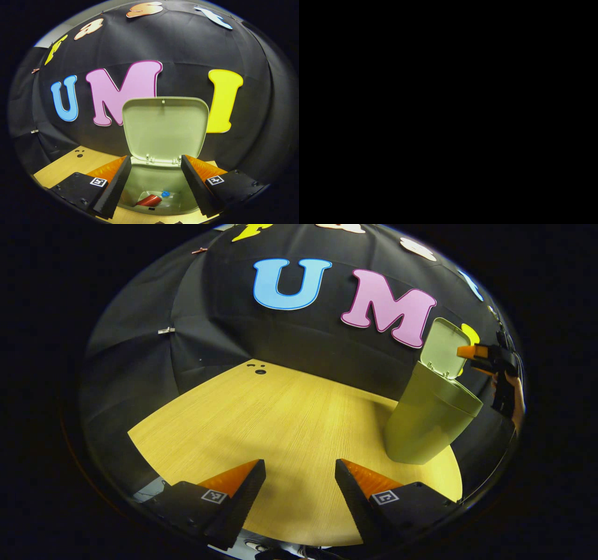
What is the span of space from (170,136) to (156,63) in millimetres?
281

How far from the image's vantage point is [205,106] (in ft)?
0.569

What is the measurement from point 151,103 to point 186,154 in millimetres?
163

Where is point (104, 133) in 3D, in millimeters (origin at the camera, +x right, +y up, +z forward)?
(-250, -132, 500)

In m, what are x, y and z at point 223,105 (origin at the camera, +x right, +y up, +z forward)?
(0.294, 0.034, 0.323)

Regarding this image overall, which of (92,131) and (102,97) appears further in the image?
(92,131)

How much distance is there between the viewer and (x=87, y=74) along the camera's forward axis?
0.381 meters

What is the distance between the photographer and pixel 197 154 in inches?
8.27

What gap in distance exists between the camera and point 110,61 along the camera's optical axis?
0.347 meters

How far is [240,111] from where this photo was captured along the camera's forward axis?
1.014 feet

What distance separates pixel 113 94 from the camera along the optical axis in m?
0.393

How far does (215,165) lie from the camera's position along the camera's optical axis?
0.433 m

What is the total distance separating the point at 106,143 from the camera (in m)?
0.550

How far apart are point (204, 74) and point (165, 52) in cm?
16.7

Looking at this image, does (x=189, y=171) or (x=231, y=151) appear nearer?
(x=189, y=171)

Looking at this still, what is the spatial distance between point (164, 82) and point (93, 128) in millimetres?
455

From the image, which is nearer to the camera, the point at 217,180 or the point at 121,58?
the point at 217,180

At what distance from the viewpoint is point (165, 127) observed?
0.692 feet

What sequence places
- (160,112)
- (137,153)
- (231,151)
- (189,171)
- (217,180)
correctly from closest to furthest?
(217,180)
(189,171)
(160,112)
(137,153)
(231,151)

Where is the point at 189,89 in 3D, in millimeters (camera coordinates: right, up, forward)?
(142, 93, 336)

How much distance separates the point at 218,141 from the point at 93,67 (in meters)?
0.715

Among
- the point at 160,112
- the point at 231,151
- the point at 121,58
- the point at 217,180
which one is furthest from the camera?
the point at 231,151

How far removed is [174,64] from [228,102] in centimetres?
27.6
